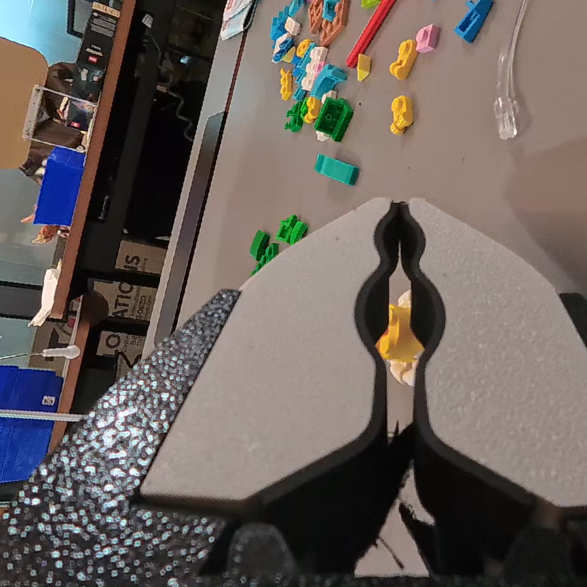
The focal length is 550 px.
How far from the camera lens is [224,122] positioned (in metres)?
0.527

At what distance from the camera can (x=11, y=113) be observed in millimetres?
1612

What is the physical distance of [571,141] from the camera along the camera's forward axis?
0.376 feet

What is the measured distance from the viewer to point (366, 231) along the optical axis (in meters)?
0.110

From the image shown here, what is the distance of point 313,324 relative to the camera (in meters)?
0.090

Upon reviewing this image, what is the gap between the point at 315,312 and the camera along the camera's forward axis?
9.2 cm

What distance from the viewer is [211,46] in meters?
3.823

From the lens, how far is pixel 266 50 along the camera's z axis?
0.421 metres
